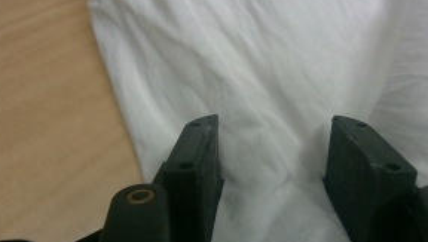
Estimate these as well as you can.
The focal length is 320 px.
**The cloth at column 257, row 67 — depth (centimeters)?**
12.7 cm.

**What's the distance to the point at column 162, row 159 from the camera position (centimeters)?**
10.0 cm.

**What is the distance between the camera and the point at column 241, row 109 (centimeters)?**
11.2 cm.

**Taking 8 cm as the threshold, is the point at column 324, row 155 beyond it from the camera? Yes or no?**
Yes.

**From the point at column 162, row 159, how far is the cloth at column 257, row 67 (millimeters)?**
54 mm.

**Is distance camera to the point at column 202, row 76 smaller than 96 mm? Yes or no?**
No.

